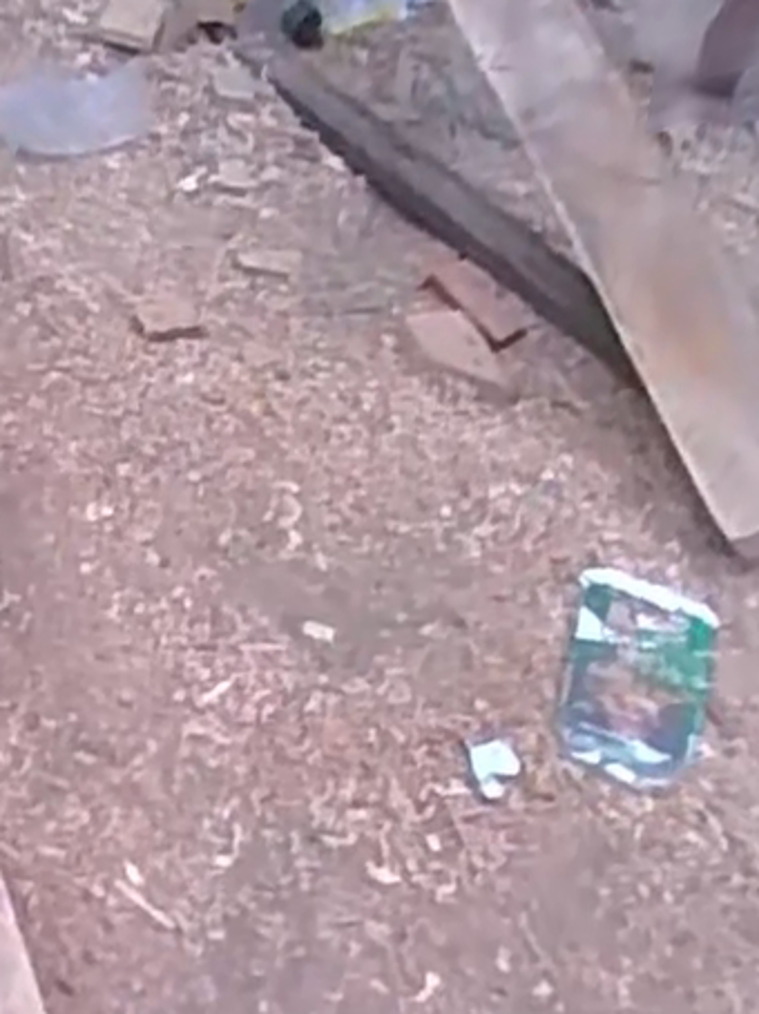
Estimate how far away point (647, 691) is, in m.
0.769
